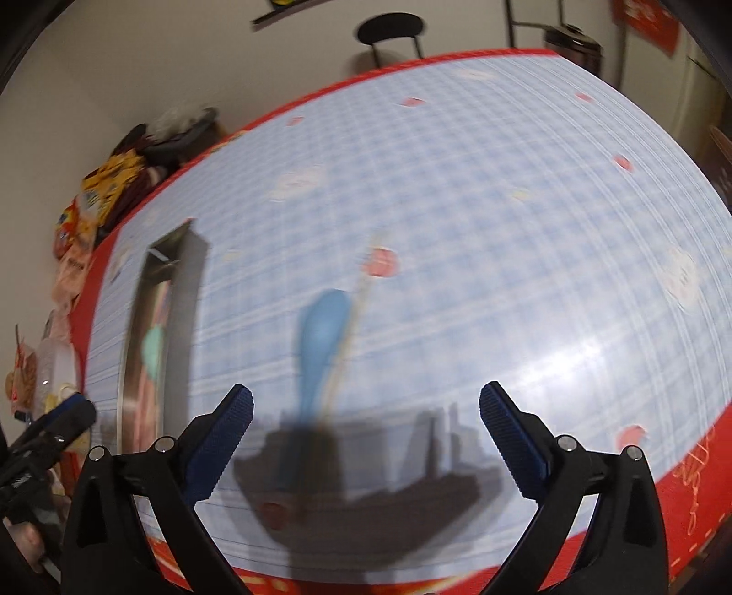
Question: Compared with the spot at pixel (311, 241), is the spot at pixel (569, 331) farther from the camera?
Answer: No.

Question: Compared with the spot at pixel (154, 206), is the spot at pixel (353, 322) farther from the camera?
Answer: No.

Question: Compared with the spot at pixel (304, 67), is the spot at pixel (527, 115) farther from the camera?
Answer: No.

